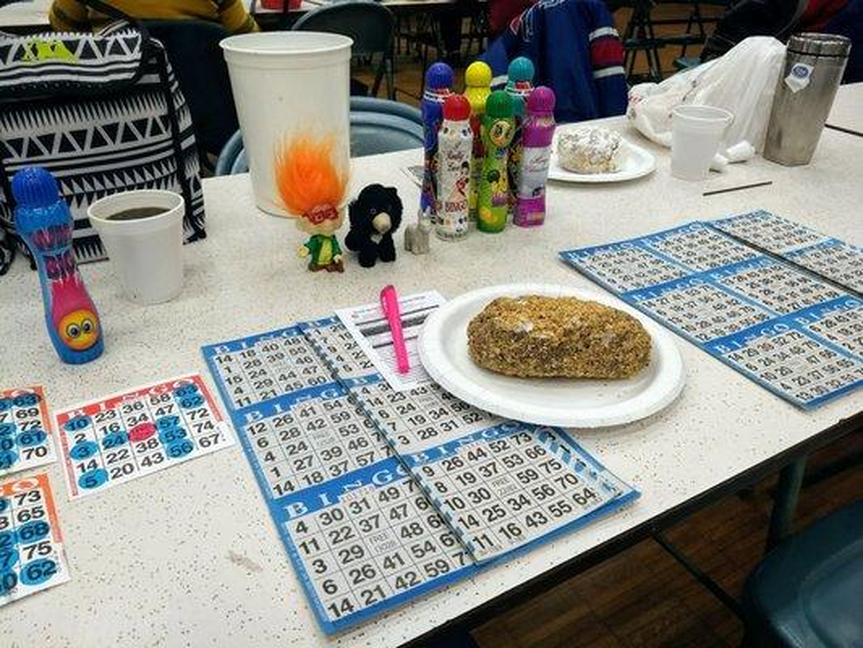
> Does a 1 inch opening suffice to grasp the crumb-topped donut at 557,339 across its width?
No.
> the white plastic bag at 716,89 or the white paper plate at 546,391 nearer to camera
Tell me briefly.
The white paper plate is closer to the camera.
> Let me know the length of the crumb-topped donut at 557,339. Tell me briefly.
5.7 inches, roughly.
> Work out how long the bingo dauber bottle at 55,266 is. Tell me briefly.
Approximately 6.3 inches.
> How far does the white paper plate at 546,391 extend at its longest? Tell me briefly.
8.2 inches or so.
